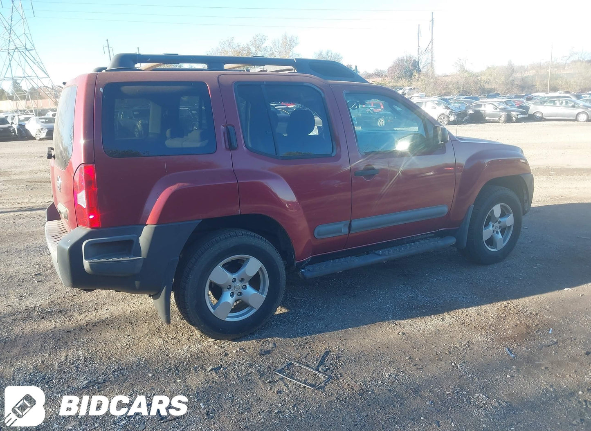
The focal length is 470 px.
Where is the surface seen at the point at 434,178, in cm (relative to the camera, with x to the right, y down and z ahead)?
(138, -37, 468)

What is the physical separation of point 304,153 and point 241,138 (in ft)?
1.92

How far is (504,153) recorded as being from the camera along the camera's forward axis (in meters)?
5.20

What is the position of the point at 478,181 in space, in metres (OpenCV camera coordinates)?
(1.93, -0.36, 4.98)

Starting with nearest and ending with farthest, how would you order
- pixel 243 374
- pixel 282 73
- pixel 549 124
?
1. pixel 243 374
2. pixel 282 73
3. pixel 549 124

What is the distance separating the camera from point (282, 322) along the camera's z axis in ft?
13.3

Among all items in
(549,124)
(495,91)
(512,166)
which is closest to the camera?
(512,166)

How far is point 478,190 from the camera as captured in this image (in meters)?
5.02

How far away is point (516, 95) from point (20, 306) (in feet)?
196

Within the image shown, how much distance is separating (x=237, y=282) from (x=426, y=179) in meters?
2.14

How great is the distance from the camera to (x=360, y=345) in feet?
11.9

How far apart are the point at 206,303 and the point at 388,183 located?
1977 millimetres

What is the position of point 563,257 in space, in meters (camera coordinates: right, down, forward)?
(3.11, 0.49, 5.48)

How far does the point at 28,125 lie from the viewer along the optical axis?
2667 centimetres

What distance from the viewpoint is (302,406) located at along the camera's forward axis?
115 inches

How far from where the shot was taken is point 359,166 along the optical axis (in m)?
4.18

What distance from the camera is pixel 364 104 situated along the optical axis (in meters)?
4.46

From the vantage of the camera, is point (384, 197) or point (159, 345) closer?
point (159, 345)

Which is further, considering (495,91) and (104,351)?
(495,91)

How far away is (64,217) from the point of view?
3693mm

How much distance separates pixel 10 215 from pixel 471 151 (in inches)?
290

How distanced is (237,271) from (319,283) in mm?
1380

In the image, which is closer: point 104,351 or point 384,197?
point 104,351
